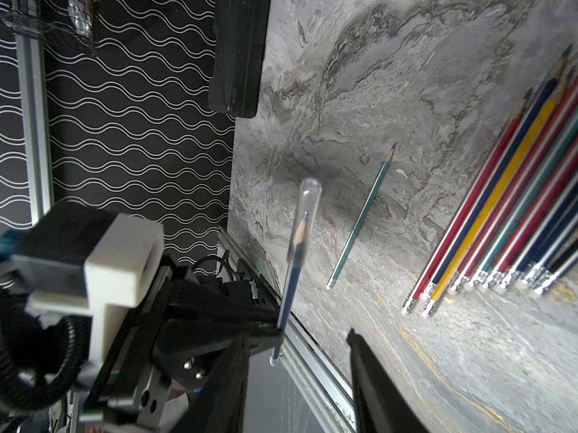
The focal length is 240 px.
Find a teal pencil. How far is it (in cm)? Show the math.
Pixel: (360, 221)
Edge pixels: (329, 288), (396, 143)
Size in the image = √((396 - 329)² + (288 - 143)²) = 160 px
Physical size ≈ 18.3 cm
Distance = focal length · physical size / size in the image = 240 · 18.3 / 160 = 27.4 cm
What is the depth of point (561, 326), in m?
0.145
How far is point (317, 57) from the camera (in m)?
0.342
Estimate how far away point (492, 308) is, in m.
0.174
